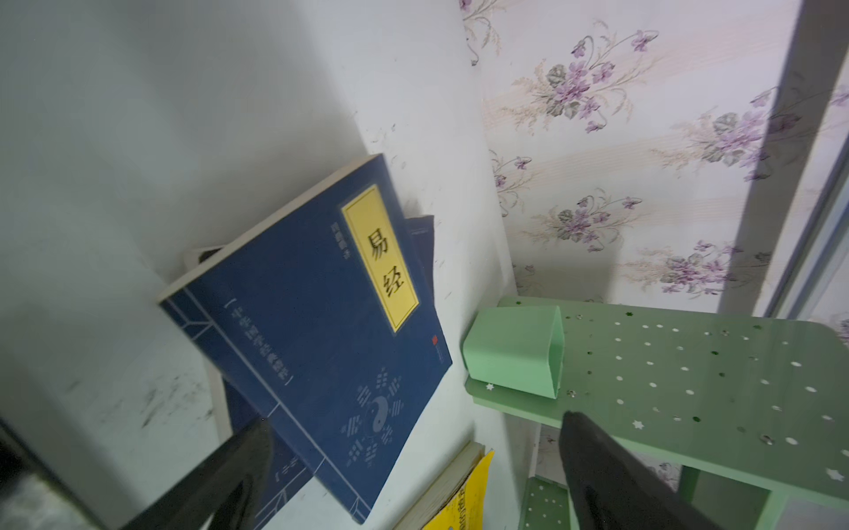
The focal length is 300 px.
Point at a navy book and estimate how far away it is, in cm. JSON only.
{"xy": [305, 308], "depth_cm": 14.9}
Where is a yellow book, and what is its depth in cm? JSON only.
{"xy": [458, 514], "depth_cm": 32.4}
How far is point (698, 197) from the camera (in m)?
0.440
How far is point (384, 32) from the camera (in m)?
0.233
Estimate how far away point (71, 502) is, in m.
0.098
